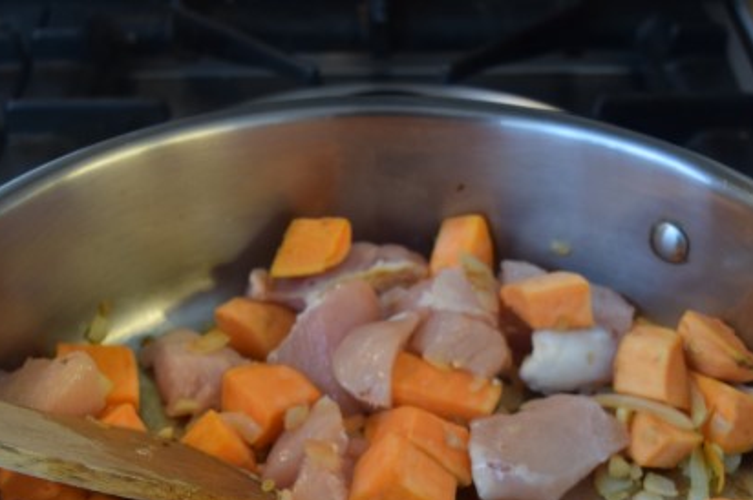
At what distance from the camera does the chopped onion piece located at column 646, row 406 appear?
(a) 1244 mm (b) 574 mm (c) 2698 mm
b

What's the span of the pink raw chicken piece located at column 351, row 267 along its longest direction?
(a) 85 mm (b) 34 mm (c) 134 mm (d) 54 mm
d

Calculate the distance from the chopped onion piece located at column 646, row 406 to the pink raw chicken piece located at column 351, row 267.
(a) 149 mm (b) 64 mm (c) 97 mm (d) 227 mm
c

